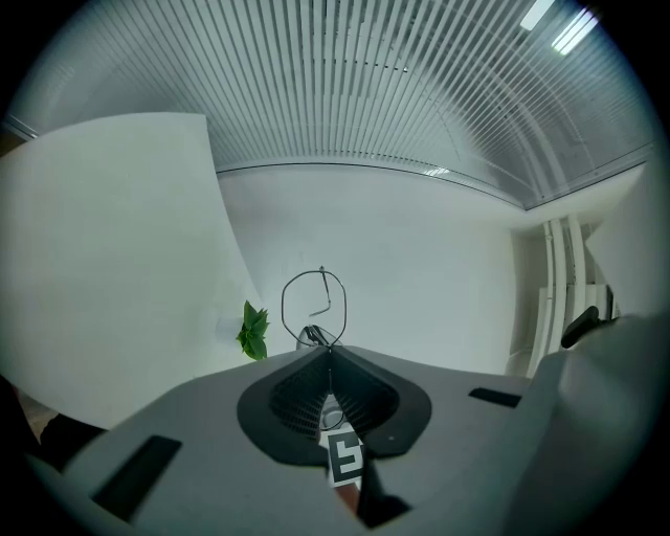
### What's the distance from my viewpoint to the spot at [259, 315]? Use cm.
That's 42.8 cm.

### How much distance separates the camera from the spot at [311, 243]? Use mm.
702 mm from the camera.

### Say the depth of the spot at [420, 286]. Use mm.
About 730 mm.

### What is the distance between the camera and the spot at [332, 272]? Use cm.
Approximately 71.8 cm.

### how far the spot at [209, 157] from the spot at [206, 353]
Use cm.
Somewhere around 54.6 cm.

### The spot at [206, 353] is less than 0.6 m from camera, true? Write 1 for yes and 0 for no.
1

